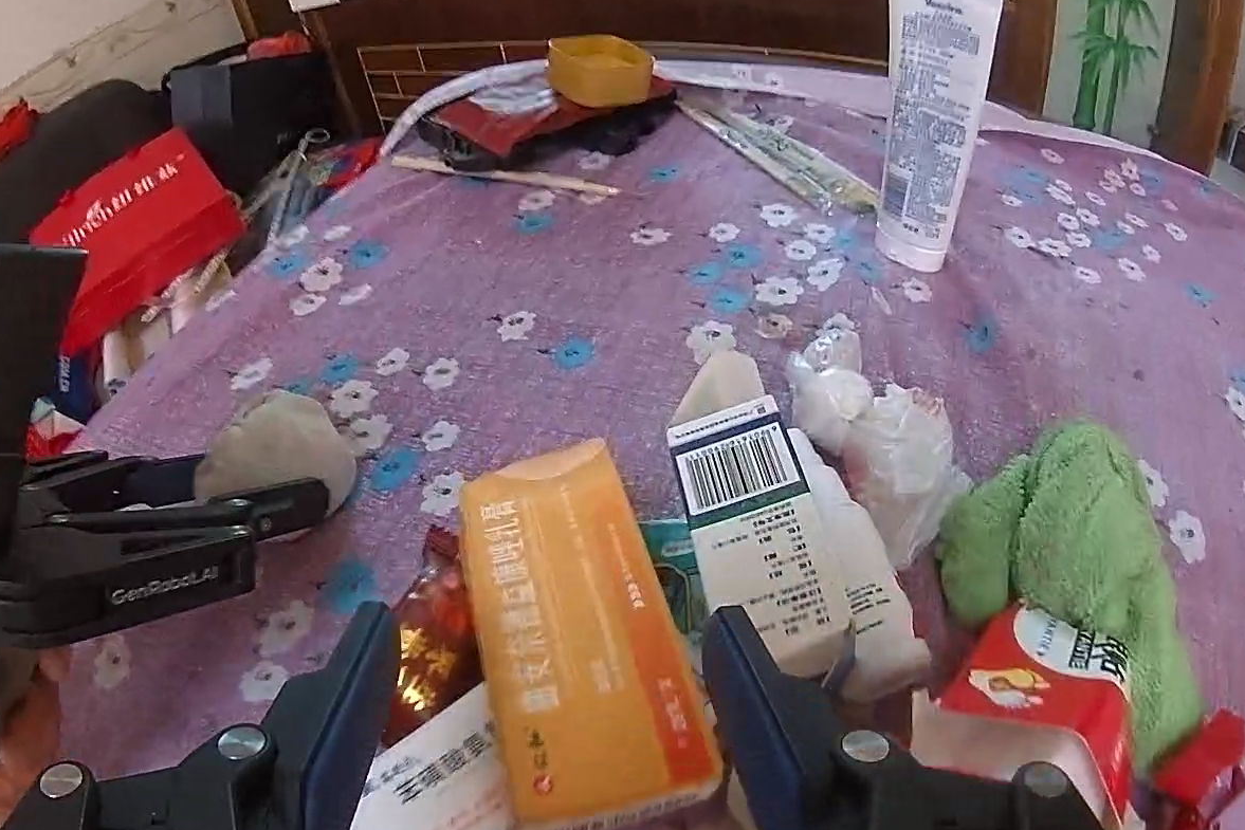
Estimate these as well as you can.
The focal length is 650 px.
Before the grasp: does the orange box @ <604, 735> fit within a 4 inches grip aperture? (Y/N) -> Y
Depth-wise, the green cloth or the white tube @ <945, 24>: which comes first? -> The green cloth
